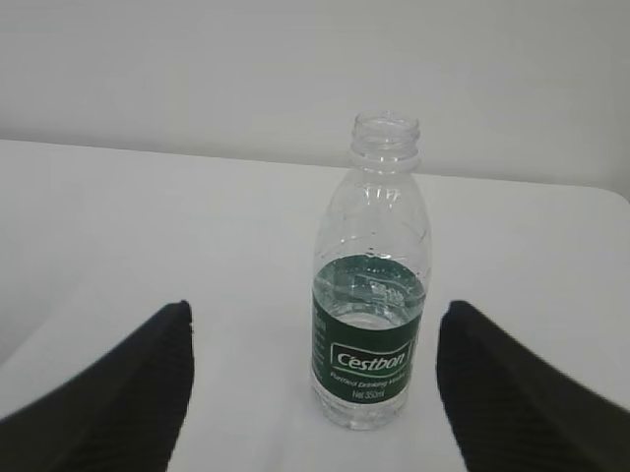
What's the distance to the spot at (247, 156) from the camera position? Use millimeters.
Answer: The depth of the spot at (247, 156) is 574 millimeters.
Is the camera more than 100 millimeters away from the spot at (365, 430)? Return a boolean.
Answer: true
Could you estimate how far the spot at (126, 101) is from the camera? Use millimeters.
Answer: The camera is separated from the spot at (126, 101) by 551 millimeters.
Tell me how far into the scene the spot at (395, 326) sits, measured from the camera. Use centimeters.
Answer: The spot at (395, 326) appears at a camera distance of 22.4 centimeters.
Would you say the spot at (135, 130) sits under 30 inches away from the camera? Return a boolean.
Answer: true
